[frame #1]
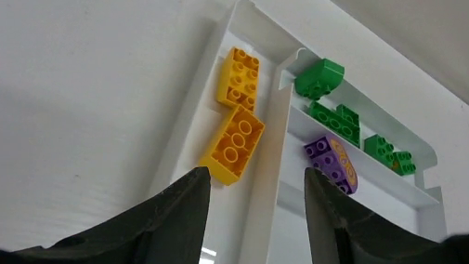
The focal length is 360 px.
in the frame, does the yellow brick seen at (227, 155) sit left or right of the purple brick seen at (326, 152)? Left
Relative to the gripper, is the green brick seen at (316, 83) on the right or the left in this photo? Right
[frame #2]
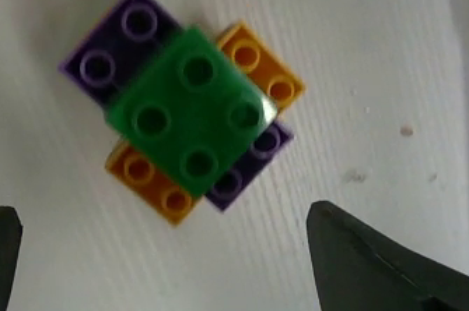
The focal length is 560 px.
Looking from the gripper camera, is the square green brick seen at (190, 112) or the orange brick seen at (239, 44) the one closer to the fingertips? The square green brick
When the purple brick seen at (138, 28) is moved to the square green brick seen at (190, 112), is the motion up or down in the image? Down
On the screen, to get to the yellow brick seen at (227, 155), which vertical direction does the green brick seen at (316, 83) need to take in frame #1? Down
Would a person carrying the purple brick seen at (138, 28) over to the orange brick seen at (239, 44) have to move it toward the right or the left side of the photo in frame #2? Right
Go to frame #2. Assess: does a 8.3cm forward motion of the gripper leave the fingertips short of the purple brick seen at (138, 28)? No
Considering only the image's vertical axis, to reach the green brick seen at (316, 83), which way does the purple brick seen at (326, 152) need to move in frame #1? Up
